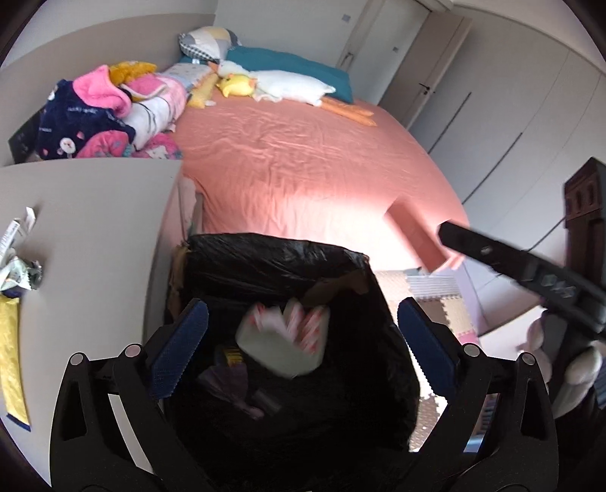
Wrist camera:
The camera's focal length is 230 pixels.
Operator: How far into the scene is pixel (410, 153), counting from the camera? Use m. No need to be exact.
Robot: 1.38 m, roughly.
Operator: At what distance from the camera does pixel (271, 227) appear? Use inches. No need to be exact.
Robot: Looks like 33 in.
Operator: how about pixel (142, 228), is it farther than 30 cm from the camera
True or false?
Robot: false
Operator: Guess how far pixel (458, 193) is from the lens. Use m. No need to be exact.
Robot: Looks like 1.80 m.
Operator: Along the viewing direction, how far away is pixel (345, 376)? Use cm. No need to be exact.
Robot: 44 cm or so.
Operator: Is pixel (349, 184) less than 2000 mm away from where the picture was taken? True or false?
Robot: true
